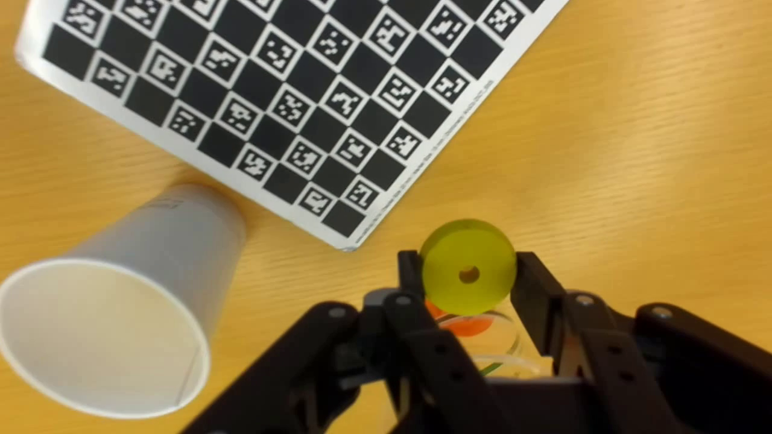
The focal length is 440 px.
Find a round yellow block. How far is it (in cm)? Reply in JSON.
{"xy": [467, 266], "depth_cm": 16.1}
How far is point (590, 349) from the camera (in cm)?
9.7
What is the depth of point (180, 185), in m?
0.27
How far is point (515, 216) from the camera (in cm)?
27.7
